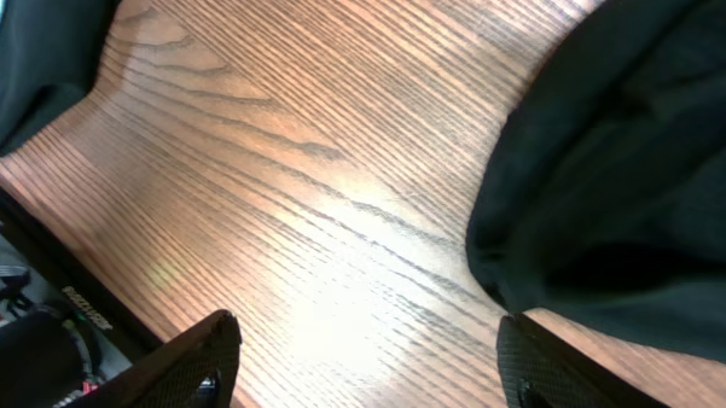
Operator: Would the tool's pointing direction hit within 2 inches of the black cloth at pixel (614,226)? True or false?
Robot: false
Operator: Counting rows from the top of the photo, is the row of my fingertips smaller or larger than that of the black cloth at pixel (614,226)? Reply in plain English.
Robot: The row number is larger for the fingertips.
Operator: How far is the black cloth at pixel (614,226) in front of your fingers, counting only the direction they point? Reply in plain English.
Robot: Counting only the direction the gripper points, the black cloth at pixel (614,226) is ahead of the jaw tips by 2.8 inches.
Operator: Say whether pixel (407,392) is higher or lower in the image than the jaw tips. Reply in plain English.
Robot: In the image, pixel (407,392) appears lower than the jaw tips.
